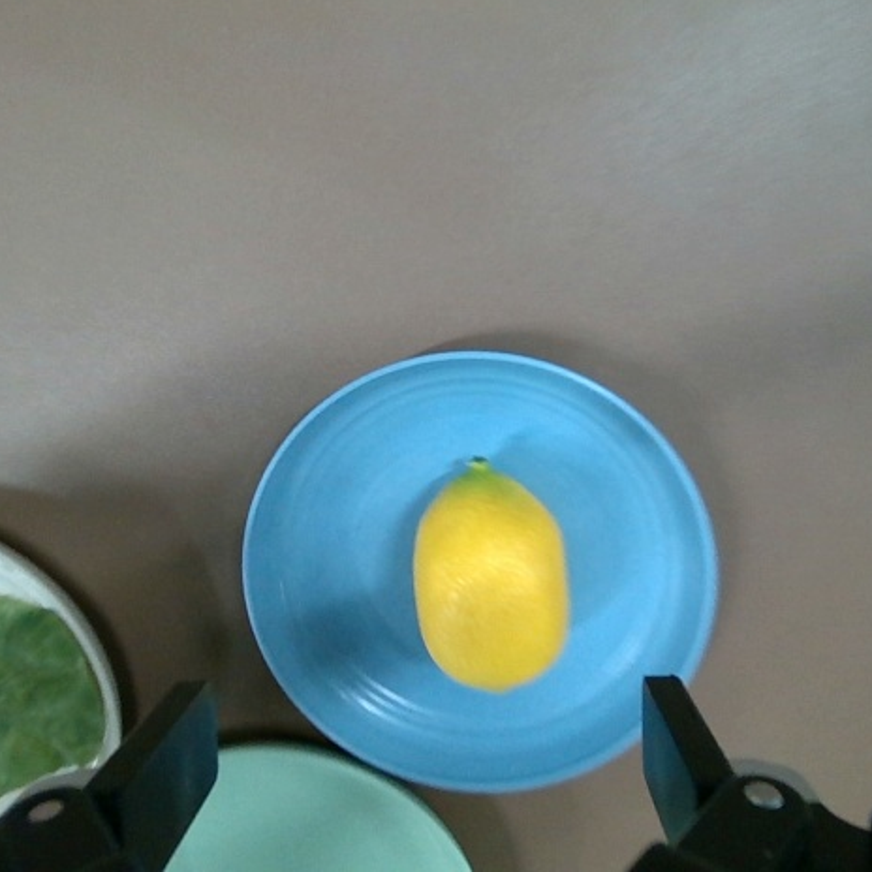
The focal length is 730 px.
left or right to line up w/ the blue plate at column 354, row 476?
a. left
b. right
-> a. left
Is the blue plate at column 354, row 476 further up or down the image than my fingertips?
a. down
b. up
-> b. up
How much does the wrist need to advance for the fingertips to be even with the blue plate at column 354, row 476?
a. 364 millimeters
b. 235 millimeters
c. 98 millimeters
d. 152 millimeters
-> d. 152 millimeters
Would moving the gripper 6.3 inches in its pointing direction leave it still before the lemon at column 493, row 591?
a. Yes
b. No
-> b. No
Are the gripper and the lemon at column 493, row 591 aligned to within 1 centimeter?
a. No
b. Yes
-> a. No
